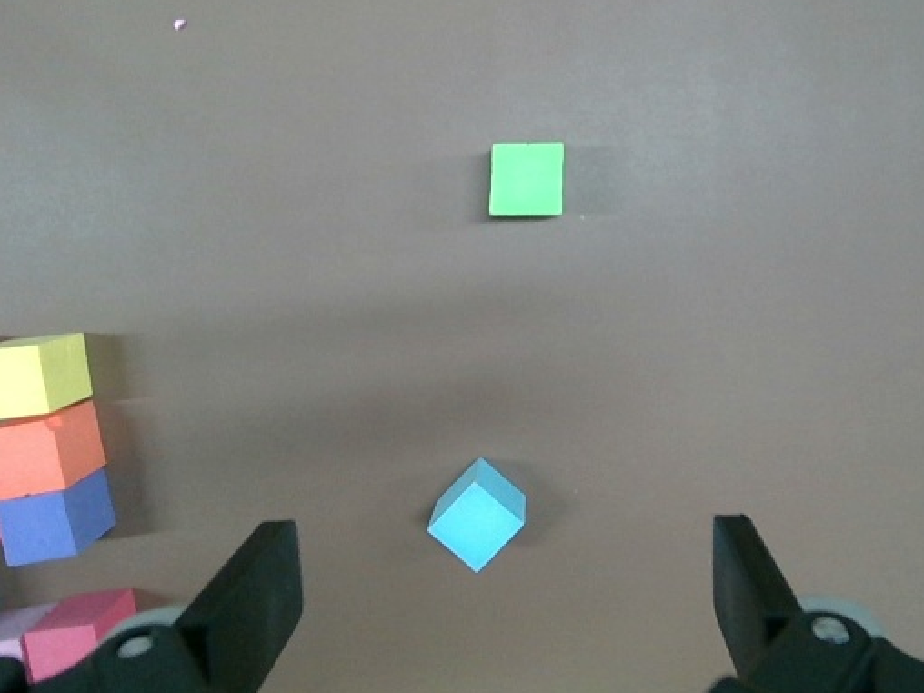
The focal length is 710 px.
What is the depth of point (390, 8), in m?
0.617
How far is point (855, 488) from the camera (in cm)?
67.0
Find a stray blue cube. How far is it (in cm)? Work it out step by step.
Location: (48, 526)
Edge pixels: (48, 493), (68, 557)
Size in the image = √((68 - 48)² + (557 - 493)²) = 67 px
Physical size ≈ 5.9 cm
Depth = focal length × physical size / size in the image = 710 × 5.9 / 67 = 62.5 cm
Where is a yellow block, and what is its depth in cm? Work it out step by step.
Location: (39, 375)
Edge pixels: (23, 341), (32, 415)
Size in the image = √((32 - 23)² + (415 - 341)²) = 75 px
Physical size ≈ 6.2 cm
Depth = focal length × physical size / size in the image = 710 × 6.2 / 75 = 58.7 cm
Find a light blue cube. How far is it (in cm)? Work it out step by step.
Location: (481, 512)
Edge pixels: (447, 549), (509, 482)
Size in the image = √((509 - 447)² + (549 - 482)²) = 91 px
Physical size ≈ 7.8 cm
Depth = focal length × physical size / size in the image = 710 × 7.8 / 91 = 60.9 cm
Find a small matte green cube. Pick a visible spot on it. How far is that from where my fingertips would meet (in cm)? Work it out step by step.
Where the fingertips would meet: at (508, 526), depth ≈ 16.4 cm
Small matte green cube: at (524, 168), depth ≈ 57.5 cm
Forward = object depth - fingertip depth = 57.5 - 16.4 = 41.1 cm
Right of the fingertips ≈ -1.4 cm
Down from the fingertips ≈ -14.3 cm
Straight-line distance = √(forward² + right² + down²) = √(41.1² + (-1.4)² + (-14.3)²) = 43.5 cm
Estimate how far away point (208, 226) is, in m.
0.631
